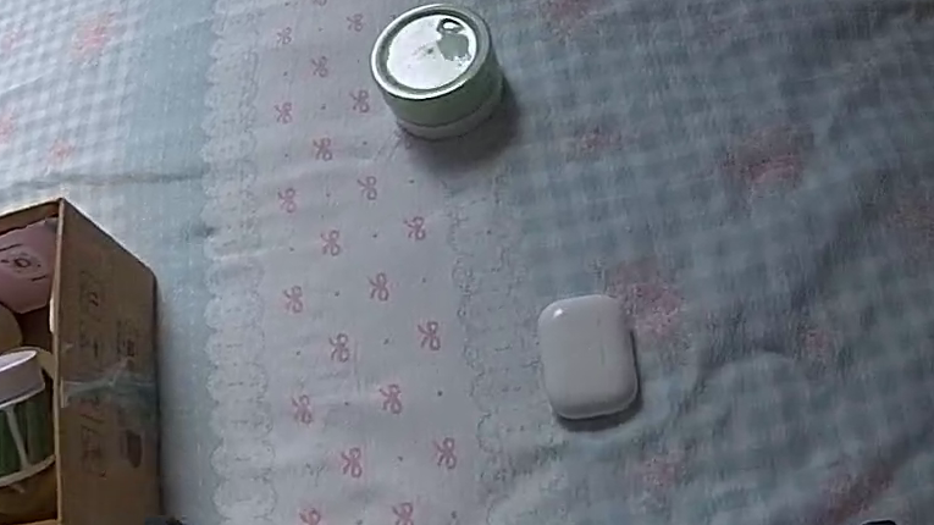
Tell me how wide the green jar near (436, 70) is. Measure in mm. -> Somewhere near 64mm.
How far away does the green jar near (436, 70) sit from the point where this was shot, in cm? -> 39.1cm, roughly.
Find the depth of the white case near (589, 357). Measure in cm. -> It's about 35.8cm away.
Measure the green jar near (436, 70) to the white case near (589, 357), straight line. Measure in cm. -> Close to 17.5cm.
